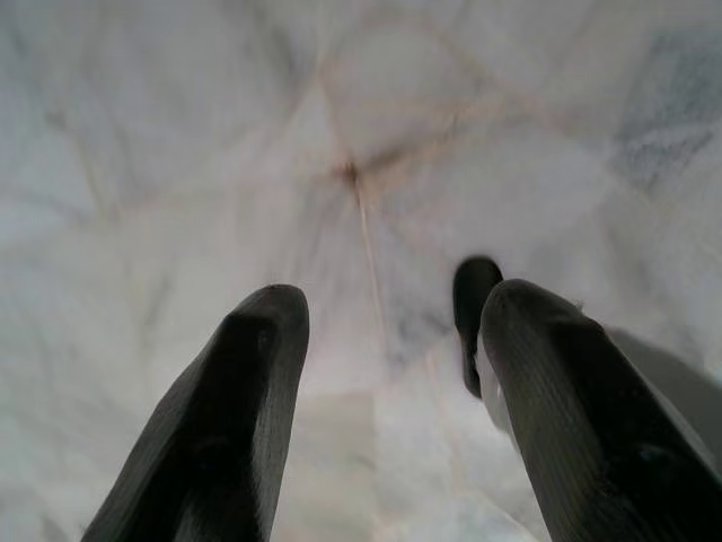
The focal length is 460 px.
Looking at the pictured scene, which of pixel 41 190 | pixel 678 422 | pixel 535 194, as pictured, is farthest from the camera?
pixel 41 190

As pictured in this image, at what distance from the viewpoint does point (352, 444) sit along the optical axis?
674 millimetres

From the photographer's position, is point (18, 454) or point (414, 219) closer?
point (414, 219)

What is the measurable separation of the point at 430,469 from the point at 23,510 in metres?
0.74

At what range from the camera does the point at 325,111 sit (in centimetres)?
65.7

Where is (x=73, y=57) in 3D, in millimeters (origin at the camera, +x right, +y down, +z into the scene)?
(-504, -369, 789)

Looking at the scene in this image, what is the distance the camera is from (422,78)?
64.0 cm

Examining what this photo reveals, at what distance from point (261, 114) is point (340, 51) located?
0.475 feet

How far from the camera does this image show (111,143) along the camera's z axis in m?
0.73

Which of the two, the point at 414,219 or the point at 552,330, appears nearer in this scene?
the point at 552,330

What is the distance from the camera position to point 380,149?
2.133ft

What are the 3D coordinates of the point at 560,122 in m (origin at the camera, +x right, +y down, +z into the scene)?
(0.268, -0.202, 0.623)

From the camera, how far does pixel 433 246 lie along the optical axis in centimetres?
64.7

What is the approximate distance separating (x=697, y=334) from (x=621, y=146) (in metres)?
0.28

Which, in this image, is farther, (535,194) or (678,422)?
(535,194)

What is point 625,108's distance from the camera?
0.62 metres

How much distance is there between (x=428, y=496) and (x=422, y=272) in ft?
1.08

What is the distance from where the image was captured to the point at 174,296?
2.303 feet

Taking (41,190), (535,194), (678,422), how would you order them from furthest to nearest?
(41,190)
(535,194)
(678,422)

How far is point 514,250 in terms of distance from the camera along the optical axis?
0.64 meters

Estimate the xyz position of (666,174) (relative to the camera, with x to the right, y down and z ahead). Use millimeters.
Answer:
(409, -130, 615)

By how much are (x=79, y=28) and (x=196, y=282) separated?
1.695ft

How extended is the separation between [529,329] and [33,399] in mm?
968
